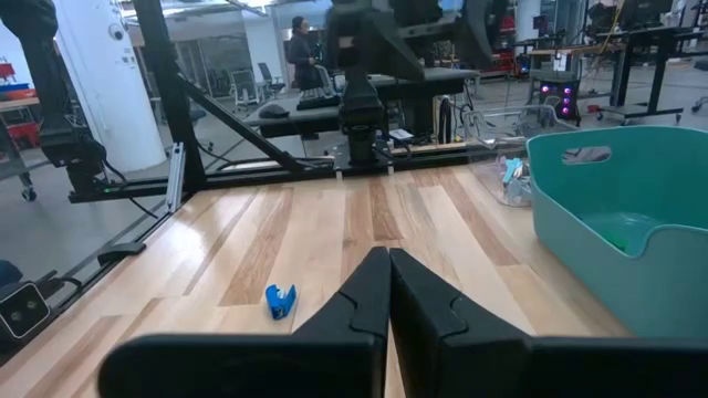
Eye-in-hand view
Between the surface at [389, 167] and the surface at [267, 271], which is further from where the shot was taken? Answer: the surface at [389, 167]
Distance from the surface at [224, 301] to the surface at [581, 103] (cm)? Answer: 437.2 centimeters
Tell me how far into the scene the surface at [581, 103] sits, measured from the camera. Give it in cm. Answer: 377.8 centimeters
